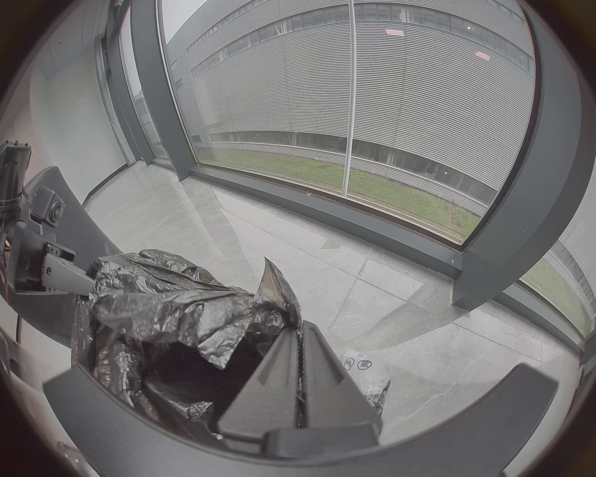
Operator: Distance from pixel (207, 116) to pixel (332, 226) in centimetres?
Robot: 72.7 centimetres
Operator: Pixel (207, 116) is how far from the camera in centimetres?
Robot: 54.9 centimetres
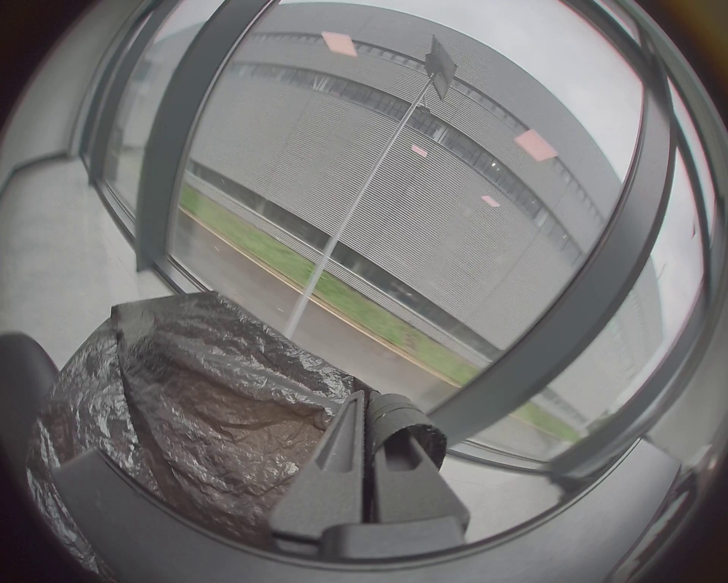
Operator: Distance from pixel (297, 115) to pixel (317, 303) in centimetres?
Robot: 62.8 centimetres
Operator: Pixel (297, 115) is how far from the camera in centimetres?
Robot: 45.8 centimetres
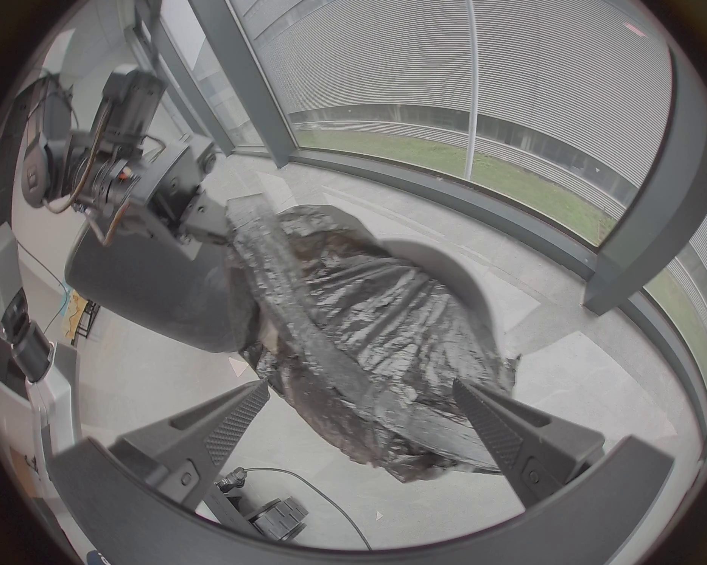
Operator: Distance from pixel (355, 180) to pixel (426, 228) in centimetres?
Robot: 37.4 centimetres
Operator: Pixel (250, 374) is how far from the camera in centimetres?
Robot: 44.4 centimetres
